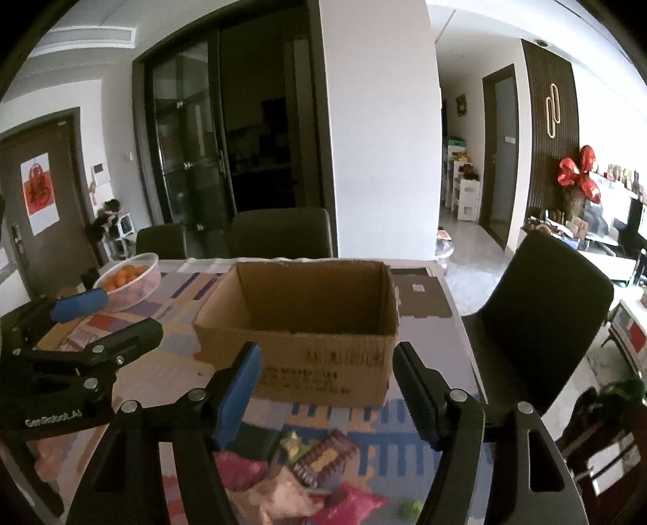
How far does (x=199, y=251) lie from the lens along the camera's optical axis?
1934 mm

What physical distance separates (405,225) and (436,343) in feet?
3.624

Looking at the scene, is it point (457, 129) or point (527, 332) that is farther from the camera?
point (457, 129)

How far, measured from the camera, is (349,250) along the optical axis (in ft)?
5.008

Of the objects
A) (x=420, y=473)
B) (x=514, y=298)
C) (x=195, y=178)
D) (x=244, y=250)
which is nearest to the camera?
(x=420, y=473)

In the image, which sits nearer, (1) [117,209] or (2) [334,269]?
(2) [334,269]

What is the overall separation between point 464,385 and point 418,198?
1.189 meters

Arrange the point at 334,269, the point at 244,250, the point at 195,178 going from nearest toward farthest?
the point at 334,269 → the point at 244,250 → the point at 195,178

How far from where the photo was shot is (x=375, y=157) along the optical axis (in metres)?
1.213

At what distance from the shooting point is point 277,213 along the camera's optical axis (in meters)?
0.824

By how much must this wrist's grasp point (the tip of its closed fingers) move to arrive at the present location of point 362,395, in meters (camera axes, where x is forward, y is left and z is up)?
(0.153, -0.043, -0.110)

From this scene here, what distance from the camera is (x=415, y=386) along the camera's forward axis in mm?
84

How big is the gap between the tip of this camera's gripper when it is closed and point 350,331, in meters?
0.295

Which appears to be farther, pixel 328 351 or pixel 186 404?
pixel 328 351

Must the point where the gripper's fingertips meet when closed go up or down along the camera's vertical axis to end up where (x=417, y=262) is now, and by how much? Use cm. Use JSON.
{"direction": "up", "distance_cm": 7.7}

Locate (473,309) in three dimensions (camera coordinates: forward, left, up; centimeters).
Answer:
(154.9, -103.9, -22.7)

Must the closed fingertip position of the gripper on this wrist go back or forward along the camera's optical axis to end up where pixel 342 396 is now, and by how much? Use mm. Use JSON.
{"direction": "forward", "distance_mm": 161}

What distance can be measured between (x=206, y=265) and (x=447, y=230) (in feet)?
9.502

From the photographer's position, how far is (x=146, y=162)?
148.3 cm

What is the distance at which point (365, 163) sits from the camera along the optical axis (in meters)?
1.240

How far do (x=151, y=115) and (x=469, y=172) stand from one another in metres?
3.884

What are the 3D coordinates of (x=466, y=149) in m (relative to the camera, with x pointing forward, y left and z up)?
(3.105, -2.183, 2.010)

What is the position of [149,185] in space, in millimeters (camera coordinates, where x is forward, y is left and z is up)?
(1579, 1477, 766)

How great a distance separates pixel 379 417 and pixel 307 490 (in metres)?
0.138

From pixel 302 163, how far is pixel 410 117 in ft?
2.406

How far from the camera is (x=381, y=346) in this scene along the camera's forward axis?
227 mm

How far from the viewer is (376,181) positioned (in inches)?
50.58
